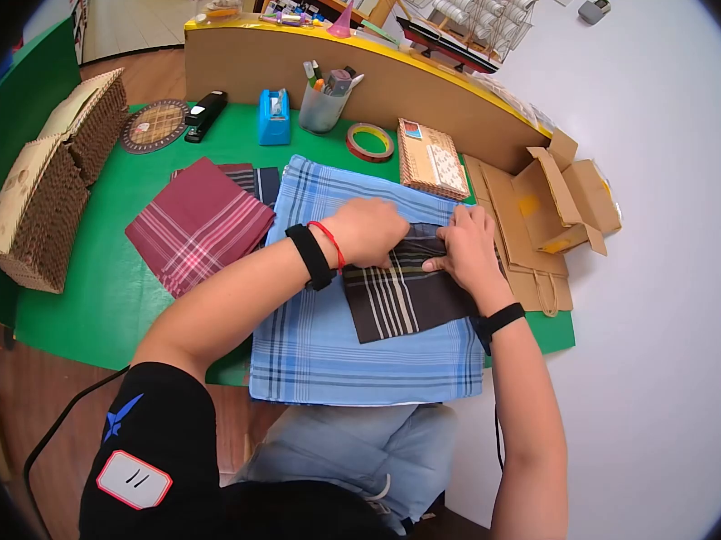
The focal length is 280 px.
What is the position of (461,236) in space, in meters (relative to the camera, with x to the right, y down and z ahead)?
(0.145, -0.049, 0.380)

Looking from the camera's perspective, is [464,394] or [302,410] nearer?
[464,394]

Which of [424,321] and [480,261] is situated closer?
[480,261]

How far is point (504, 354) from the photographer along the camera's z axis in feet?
0.977

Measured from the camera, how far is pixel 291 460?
397 mm

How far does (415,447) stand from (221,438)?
676 millimetres

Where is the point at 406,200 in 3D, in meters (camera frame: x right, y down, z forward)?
(0.079, -0.121, 0.469)

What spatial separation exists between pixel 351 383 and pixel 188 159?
43.2cm

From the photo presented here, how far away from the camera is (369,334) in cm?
36.5

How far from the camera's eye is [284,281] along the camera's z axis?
0.265 m

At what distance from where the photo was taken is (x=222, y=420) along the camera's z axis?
77.5 centimetres

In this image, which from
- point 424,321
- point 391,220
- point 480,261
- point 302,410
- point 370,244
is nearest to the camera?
point 370,244

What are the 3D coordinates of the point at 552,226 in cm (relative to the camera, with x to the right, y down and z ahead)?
(44.7, -10.4, 53.4)

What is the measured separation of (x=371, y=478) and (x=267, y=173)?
583mm

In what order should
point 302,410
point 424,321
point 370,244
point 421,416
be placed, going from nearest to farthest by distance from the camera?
point 370,244 → point 424,321 → point 302,410 → point 421,416

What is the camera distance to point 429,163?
0.492 meters

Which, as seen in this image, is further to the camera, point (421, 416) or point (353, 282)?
point (421, 416)

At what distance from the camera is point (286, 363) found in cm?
31.8

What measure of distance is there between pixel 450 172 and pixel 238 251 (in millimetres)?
404

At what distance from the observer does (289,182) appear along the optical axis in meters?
0.397

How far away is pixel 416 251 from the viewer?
1.454ft

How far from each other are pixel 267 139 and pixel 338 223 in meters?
0.257

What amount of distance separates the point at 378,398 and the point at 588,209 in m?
0.649
